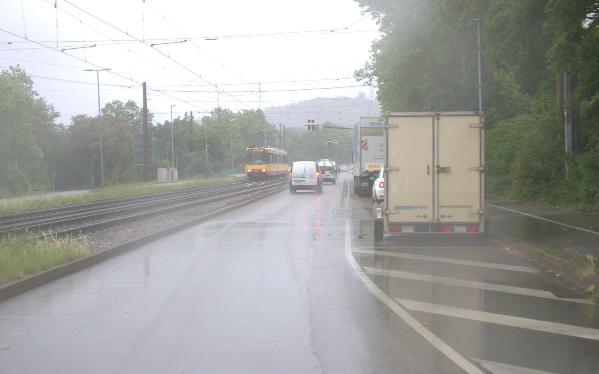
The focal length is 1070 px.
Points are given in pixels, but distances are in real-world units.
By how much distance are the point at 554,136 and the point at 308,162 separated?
23833 mm

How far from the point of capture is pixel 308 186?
59.2 m

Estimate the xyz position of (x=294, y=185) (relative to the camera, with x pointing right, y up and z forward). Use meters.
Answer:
(-0.16, -0.15, 58.83)

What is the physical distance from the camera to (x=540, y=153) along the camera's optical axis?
36350mm

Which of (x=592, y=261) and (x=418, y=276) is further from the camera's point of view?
(x=418, y=276)

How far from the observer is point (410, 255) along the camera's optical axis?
2058 cm

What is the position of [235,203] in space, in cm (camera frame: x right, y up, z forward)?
(-208, -69, 3553)

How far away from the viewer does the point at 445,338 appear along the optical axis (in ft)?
66.9

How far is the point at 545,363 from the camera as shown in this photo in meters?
7.98

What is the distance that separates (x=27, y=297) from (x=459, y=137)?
10398 millimetres

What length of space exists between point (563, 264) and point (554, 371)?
788cm

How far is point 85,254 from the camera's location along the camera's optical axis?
54.0 feet

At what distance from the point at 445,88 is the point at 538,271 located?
4838 centimetres

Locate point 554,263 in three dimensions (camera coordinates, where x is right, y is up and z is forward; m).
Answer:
(3.90, -1.22, 16.22)

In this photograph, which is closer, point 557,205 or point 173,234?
point 173,234

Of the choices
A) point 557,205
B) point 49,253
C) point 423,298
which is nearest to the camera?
point 49,253

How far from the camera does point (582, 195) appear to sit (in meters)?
29.4

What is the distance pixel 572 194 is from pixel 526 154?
387 inches

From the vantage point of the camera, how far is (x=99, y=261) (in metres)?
16.7

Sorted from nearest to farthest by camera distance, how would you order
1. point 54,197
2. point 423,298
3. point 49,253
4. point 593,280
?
1. point 593,280
2. point 49,253
3. point 423,298
4. point 54,197

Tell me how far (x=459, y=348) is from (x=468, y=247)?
231 cm

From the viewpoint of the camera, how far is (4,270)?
13.0 m

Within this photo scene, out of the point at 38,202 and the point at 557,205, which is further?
the point at 38,202
